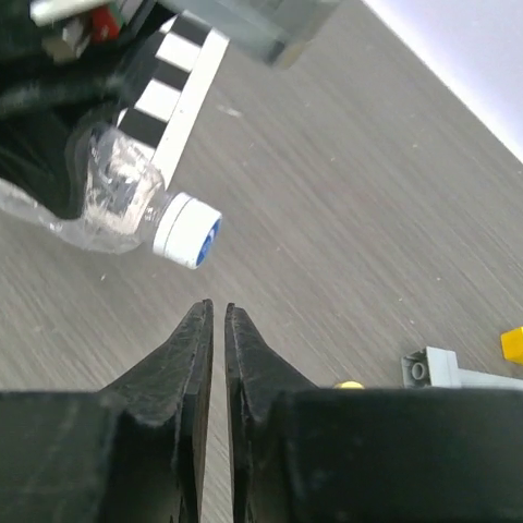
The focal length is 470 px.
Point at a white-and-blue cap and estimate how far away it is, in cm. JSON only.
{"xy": [190, 222], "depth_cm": 20.6}
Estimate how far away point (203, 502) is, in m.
0.291
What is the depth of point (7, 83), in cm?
14.7
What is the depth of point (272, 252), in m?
0.394
